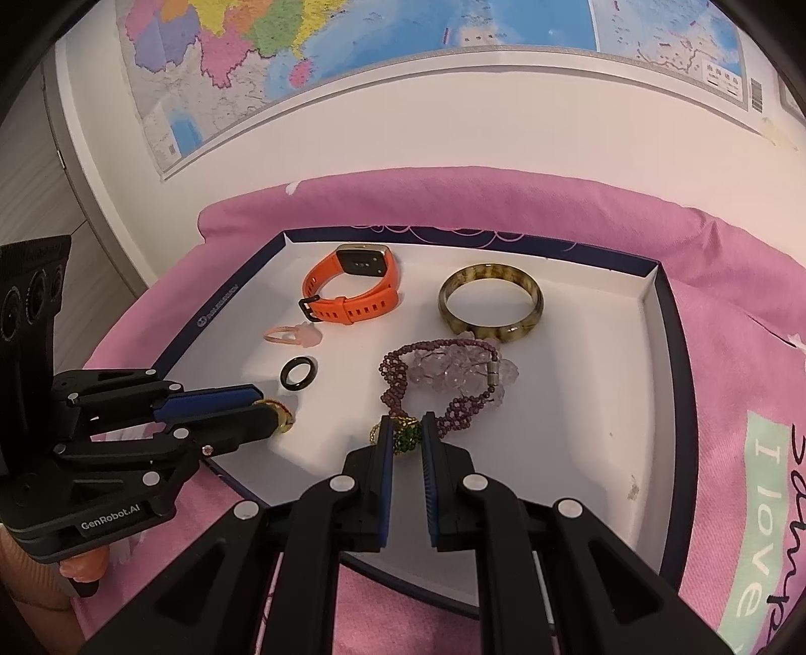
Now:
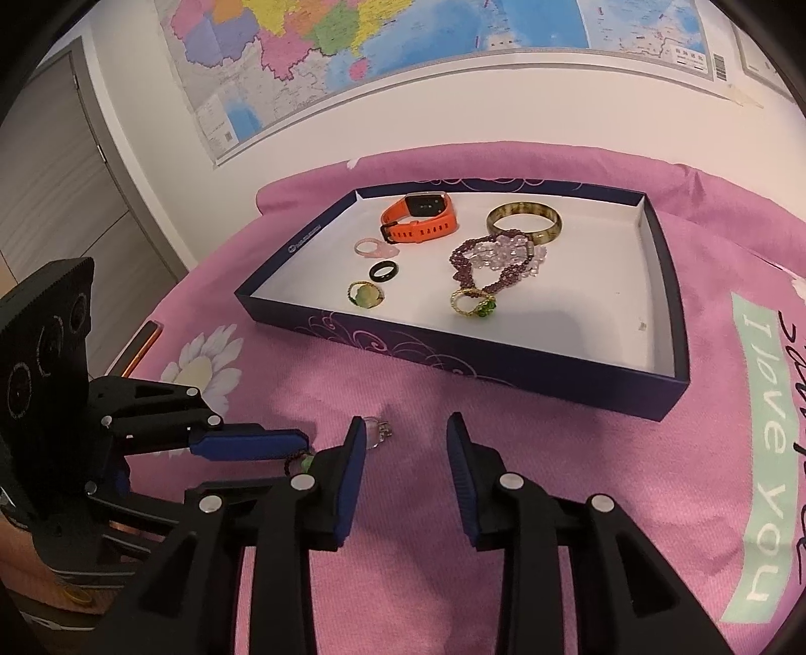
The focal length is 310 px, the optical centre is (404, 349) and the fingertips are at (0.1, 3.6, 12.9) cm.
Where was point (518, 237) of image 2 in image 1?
[477, 348]
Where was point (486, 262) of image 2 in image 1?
[429, 380]
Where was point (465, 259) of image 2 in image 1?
[401, 366]
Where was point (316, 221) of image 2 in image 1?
[233, 279]
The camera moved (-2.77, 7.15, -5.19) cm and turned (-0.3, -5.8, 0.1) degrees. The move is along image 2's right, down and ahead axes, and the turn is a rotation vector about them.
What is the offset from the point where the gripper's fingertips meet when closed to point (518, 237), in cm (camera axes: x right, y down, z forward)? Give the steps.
In image 1: (477, 348)
Lens distortion: too large to triangulate
Depth: about 18.1 cm
Right of the camera: about 7.3 cm
Down from the camera: about -7.2 cm
Offset = (right, down, depth) - fingertips = (7.3, -7.2, 18.1) - (0.1, 3.6, 12.9) = (7.2, -10.8, 5.2) cm
Is that point where the fingertips would close? no
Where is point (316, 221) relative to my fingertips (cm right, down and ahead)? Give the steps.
In image 1: (233, 279)
Lens distortion: too large to triangulate
Depth: about 28.6 cm
Right of the camera: about -8.9 cm
Down from the camera: about -12.9 cm
Offset = (right, down, depth) - fingertips = (-8.9, -12.9, 28.6) - (0.1, 3.6, 12.9) = (-9.0, -16.5, 15.7) cm
Is that point where the fingertips would close? no
